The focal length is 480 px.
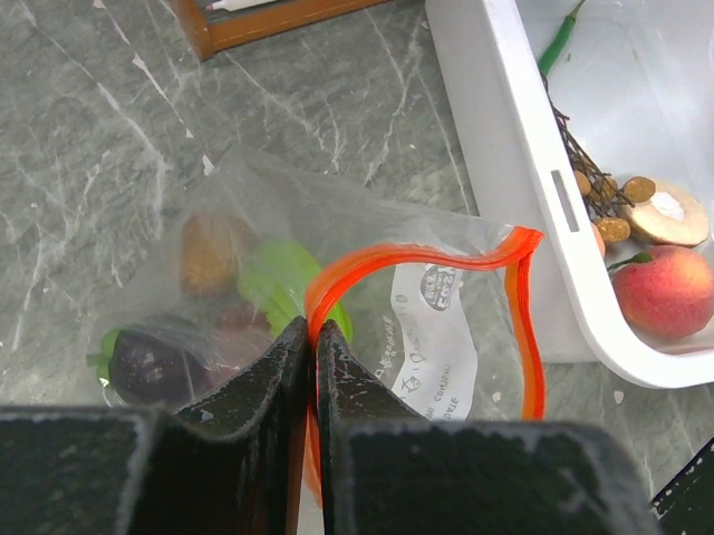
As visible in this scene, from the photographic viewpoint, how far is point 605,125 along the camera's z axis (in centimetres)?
48.1

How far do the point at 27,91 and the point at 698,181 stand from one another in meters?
0.616

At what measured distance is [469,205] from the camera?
1.407ft

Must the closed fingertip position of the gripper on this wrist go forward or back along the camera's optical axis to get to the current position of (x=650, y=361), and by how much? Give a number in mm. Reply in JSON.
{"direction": "forward", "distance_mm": 104}

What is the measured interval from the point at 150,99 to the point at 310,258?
0.640 feet

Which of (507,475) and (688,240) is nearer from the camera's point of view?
(507,475)

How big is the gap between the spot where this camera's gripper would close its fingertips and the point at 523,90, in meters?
0.220

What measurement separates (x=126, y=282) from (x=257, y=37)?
243 mm

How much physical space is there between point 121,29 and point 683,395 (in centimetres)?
58.0

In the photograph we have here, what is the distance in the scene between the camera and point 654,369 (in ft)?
0.824

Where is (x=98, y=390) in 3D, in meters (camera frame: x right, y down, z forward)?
(-0.183, 0.087, 0.330)

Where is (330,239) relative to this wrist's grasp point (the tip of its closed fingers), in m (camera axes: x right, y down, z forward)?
(-0.008, -0.042, 0.247)

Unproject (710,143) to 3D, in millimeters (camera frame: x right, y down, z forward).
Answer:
(349, -123, 490)

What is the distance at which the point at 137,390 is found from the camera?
0.964ft

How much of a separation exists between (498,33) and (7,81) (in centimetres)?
38.6

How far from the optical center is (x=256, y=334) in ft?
1.149

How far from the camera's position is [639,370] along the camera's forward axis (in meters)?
0.250

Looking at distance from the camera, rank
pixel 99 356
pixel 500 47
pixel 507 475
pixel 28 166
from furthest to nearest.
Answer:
pixel 28 166 > pixel 99 356 > pixel 500 47 > pixel 507 475

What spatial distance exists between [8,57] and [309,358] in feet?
1.439

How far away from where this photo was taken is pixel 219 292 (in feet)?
1.198

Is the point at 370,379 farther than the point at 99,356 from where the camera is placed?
No

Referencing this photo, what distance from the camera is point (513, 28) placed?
304mm

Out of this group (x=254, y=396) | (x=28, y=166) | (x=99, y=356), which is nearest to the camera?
(x=254, y=396)

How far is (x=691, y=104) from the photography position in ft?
1.647

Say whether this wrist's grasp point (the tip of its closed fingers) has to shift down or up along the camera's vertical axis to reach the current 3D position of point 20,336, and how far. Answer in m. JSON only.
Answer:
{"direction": "down", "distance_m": 0.031}

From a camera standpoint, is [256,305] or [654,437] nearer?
[256,305]

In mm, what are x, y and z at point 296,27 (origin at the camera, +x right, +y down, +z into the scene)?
(-56, -221, 440)
